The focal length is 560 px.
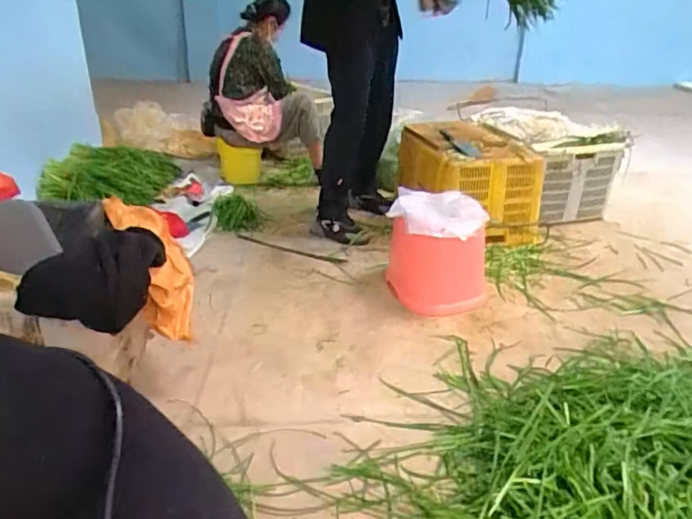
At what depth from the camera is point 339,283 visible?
1882 mm

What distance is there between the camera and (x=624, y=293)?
1795 millimetres

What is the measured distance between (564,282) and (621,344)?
373mm

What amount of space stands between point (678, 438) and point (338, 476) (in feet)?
2.085

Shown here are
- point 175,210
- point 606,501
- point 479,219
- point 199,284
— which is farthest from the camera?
point 175,210

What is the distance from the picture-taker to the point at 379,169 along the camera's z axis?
8.729 ft

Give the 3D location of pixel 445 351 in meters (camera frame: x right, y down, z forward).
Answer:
(0.266, 0.247, 1.492)

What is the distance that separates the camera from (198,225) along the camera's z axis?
2.248 m

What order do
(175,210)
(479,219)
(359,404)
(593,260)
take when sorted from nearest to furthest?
(359,404), (479,219), (593,260), (175,210)

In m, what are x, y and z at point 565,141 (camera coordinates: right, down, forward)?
(0.827, -0.444, 2.109)

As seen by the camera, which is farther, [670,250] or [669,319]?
[670,250]

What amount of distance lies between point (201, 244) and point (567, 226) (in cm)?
144.6

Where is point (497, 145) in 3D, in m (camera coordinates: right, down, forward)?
(0.540, -0.408, 2.001)

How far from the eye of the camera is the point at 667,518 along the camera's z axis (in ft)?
2.878

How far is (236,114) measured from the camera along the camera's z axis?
2570 millimetres

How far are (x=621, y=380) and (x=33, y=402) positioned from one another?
1.145 meters

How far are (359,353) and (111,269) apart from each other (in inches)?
27.13

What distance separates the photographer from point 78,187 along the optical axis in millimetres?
2396

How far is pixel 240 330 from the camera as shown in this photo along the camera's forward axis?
5.466 feet

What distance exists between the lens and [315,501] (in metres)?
1.070

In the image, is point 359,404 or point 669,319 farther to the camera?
point 669,319

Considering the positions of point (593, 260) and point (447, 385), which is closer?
point (447, 385)

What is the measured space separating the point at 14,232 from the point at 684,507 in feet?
4.420
